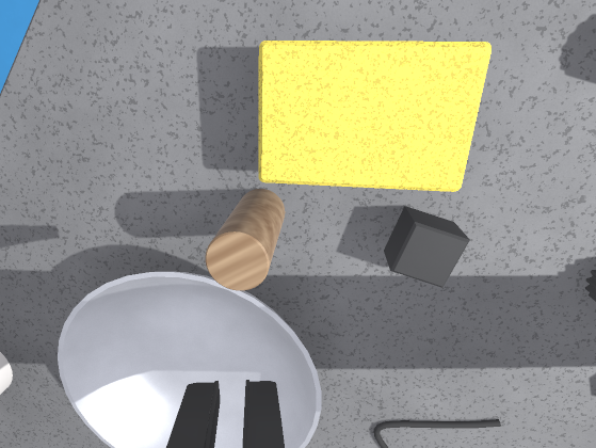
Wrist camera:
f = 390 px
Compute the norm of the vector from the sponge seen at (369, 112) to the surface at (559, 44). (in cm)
9.9 cm.
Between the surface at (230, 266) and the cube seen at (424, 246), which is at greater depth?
The cube seen at (424, 246).
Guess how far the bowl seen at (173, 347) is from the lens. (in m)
0.265 m.
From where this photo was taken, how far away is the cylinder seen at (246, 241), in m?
0.160 m.
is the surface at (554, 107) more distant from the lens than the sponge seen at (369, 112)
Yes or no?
Yes.
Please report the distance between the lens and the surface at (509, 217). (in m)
0.223 m.
